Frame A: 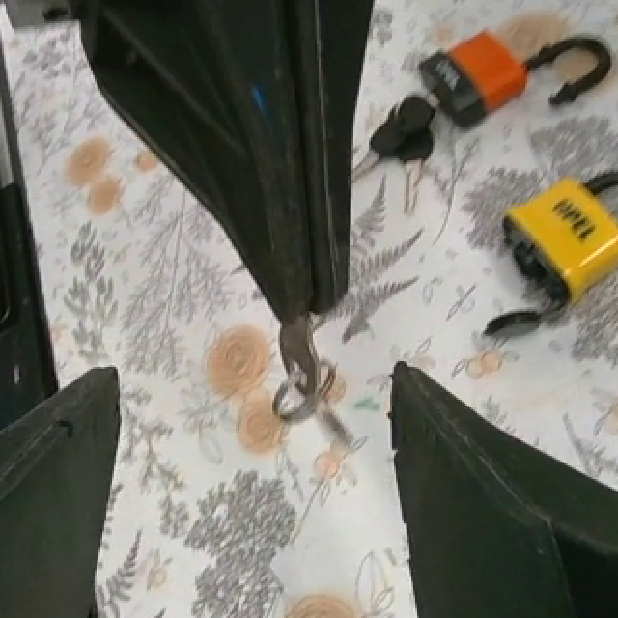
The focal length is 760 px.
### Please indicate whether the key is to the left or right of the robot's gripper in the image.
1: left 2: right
2

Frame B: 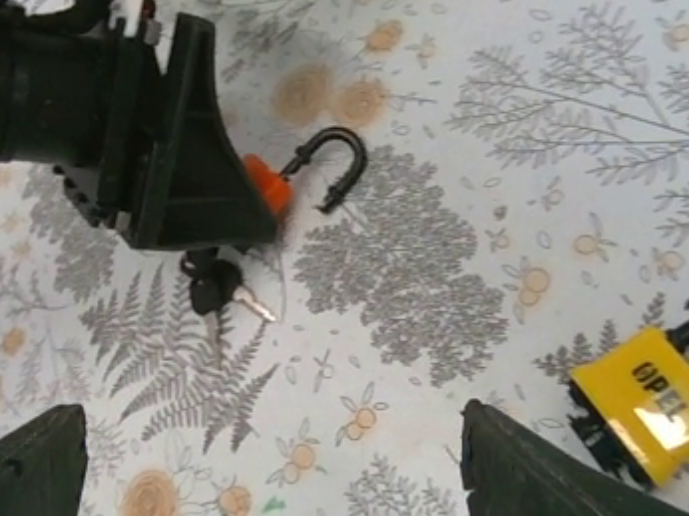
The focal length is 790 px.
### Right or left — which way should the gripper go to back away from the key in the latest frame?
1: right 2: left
1

